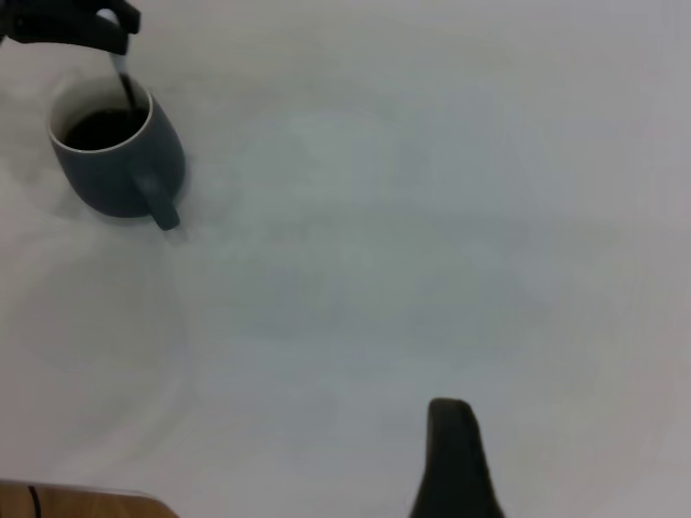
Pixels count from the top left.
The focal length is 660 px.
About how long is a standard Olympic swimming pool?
50 metres
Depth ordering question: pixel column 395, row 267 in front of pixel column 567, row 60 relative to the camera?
yes
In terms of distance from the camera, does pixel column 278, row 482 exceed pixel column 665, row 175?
no
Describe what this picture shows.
A dark blue-grey mug with a thin utensil standing in it sits near the upper left of a pale, mostly empty surface, with dark gripper parts at the top left and bottom of the view.
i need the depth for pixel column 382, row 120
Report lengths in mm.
608mm
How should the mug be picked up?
By its handle, keeping it upright.
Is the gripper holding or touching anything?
One dark jaw at the top left seems to be at the upper end of the thin utensil standing in the mug.
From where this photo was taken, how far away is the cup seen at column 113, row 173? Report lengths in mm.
517mm
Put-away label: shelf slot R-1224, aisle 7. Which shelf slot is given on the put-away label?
The label gives shelf slot R-1224.
